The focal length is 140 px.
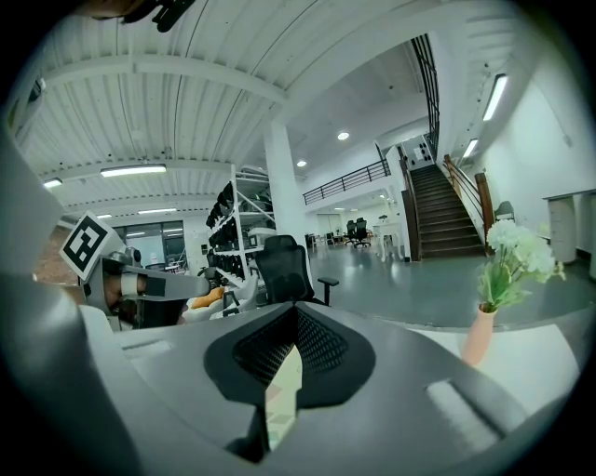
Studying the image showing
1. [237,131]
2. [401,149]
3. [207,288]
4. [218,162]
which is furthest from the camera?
[401,149]

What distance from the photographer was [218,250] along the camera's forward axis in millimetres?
2525

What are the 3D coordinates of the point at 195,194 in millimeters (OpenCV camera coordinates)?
(-3150, -1209, 3774)

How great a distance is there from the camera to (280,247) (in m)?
1.40

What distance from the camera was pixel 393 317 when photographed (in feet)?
3.38

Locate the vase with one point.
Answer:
(478,337)

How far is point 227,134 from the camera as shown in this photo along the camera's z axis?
1.89m

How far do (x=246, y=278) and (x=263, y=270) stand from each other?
0.26 metres

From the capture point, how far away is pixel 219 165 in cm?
256.5

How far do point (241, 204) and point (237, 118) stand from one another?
1.32m

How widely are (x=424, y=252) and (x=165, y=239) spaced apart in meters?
7.11

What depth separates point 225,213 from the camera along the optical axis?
1947 mm

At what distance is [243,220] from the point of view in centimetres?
178.4

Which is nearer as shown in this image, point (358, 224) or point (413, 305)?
point (413, 305)

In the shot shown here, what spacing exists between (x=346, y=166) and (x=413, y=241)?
5191 millimetres

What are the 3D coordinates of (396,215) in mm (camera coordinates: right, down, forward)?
(2160, -393, 2656)

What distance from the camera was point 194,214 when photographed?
14.747ft

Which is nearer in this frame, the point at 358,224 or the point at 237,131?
the point at 237,131
